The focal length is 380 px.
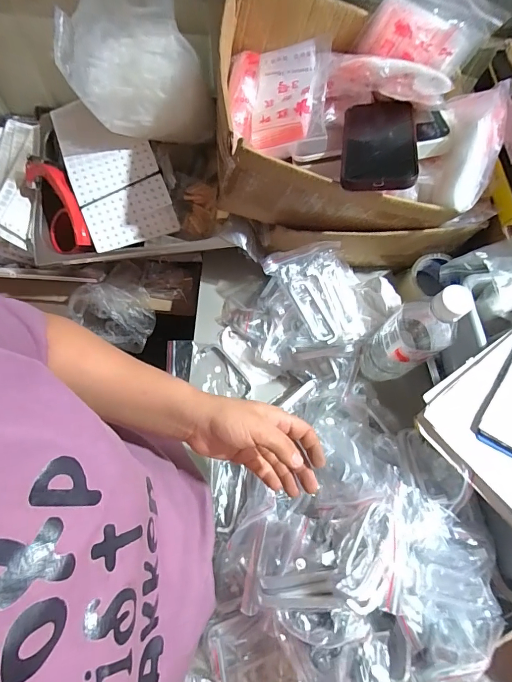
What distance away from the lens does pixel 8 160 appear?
644mm

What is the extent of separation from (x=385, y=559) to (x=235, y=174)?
442 millimetres

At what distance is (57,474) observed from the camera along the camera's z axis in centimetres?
21.8

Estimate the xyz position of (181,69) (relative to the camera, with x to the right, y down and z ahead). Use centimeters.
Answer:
(-9.4, -34.2, 49.2)

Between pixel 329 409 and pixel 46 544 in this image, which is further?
pixel 329 409

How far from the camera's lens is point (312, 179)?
43.5cm

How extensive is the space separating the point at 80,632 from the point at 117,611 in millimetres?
25

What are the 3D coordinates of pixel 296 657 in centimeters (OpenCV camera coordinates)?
(4.2, 32.3, 36.9)

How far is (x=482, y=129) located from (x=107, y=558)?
0.560 m

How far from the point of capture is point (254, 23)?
524mm

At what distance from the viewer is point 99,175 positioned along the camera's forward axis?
0.561 metres

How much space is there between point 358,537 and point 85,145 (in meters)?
0.641

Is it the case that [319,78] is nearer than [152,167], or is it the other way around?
[319,78]

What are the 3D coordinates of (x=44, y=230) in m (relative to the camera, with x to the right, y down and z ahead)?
(-0.314, -0.163, 0.569)

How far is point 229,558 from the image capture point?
1.438 ft

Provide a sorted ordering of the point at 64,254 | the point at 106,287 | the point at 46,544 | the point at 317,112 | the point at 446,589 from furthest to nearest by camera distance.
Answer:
the point at 106,287 → the point at 64,254 → the point at 317,112 → the point at 446,589 → the point at 46,544

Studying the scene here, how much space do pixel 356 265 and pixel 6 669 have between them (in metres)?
0.607

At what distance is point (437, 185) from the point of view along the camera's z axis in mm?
481

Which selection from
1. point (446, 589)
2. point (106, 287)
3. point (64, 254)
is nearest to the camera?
point (446, 589)

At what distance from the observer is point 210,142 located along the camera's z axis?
1.973 ft

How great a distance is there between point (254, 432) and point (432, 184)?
38.8cm

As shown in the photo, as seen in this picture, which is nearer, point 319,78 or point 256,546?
point 256,546

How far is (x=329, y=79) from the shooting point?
1.589ft
